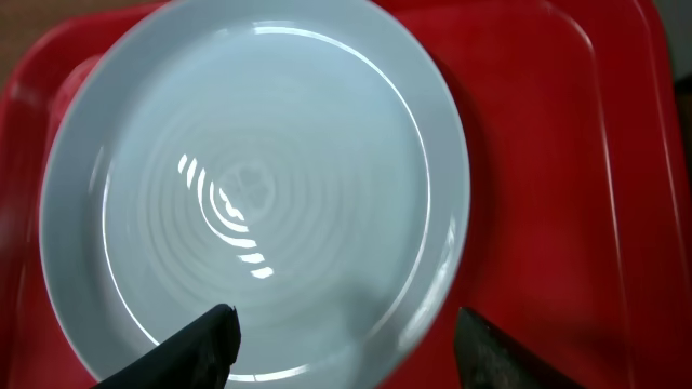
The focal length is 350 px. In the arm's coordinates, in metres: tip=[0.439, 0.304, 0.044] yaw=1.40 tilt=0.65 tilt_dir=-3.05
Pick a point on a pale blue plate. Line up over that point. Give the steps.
Pale blue plate: pixel (260, 184)
Going straight down, the gripper lands at: (365, 302)
Gap right in the image ≈ -0.048 m
Gap up in the image ≈ 0.051 m
Image right, in the arm's axes = (cos(yaw), sin(yaw)) = (cos(1.40), sin(1.40)) = (0.170, 0.985)
Image up, in the arm's axes = (-sin(yaw), cos(yaw)) = (-0.985, 0.170)
Move = gap right × image right + gap up × image up = -0.048 × (0.170, 0.985) + 0.051 × (-0.985, 0.170) = (-0.058, -0.039) m
Goal = tip + move = (0.439, 0.304) + (-0.058, -0.039) = (0.381, 0.265) m
Length of the move = √((-0.058)² + (-0.039)²) = 0.070 m
Lined up to begin with (within 0.02 m)? 0.070 ≥ 0.02, so no
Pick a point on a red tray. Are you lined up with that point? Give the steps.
Red tray: pixel (542, 162)
Going straight down, the gripper lands at: (365, 302)
Gap right in the image ≈ 0.070 m
Gap up in the image ≈ 0.054 m
Image right, in the arm's axes = (cos(yaw), sin(yaw)) = (cos(1.40), sin(1.40)) = (0.170, 0.985)
Image up, in the arm's axes = (-sin(yaw), cos(yaw)) = (-0.985, 0.170)
Move = gap right × image right + gap up × image up = 0.070 × (0.170, 0.985) + 0.054 × (-0.985, 0.170) = (-0.041, 0.078) m
Goal = tip + move = (0.439, 0.304) + (-0.041, 0.078) = (0.398, 0.382) m
Length of the move = √((-0.041)² + 0.078²) = 0.088 m
Lined up (within 0.02 m)? 0.088 ≥ 0.02, so no
